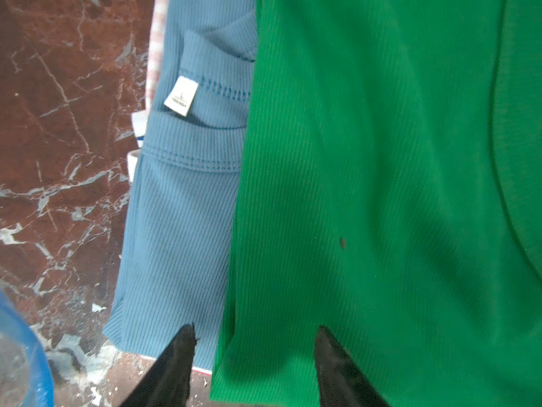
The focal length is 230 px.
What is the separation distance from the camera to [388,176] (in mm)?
105

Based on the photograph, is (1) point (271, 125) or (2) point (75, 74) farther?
(2) point (75, 74)

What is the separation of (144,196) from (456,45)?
0.152 m

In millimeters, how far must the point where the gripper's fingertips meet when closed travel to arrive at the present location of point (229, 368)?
23

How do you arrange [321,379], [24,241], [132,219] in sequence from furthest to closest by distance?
1. [24,241]
2. [132,219]
3. [321,379]

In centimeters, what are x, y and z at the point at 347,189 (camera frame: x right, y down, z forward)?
(3.3, -0.6, 10.5)

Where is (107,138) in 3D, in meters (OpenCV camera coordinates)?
(-0.109, -0.040, 0.143)

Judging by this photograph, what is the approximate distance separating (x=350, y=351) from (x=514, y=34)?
0.473 feet

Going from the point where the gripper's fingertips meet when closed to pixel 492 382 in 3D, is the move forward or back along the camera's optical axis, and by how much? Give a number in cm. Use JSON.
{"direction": "forward", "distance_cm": 2.4}

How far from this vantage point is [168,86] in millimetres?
113

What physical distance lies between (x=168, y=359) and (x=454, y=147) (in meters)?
0.139

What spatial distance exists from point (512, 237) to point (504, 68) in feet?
0.231

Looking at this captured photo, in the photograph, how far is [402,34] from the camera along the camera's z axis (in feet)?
0.328

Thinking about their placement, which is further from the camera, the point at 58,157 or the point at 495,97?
the point at 58,157

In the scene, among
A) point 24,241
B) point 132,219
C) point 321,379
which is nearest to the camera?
point 321,379

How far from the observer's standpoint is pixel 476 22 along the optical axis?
0.106m

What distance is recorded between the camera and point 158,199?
0.342 ft

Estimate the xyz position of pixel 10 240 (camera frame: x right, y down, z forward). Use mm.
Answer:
(-172, 23, 136)

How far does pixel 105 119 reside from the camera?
0.467 ft

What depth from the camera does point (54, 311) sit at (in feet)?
0.463

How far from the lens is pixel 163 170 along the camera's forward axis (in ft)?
0.338

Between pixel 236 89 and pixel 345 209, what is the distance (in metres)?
0.074

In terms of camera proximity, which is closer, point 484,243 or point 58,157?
point 484,243

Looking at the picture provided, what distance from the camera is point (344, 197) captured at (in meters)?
0.105

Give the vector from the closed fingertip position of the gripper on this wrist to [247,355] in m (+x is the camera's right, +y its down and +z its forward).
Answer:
(-0.003, 0.012, 0.007)

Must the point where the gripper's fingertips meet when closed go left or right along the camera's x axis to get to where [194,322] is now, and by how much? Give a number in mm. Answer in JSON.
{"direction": "left", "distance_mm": 30}

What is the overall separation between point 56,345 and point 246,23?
22.1 cm
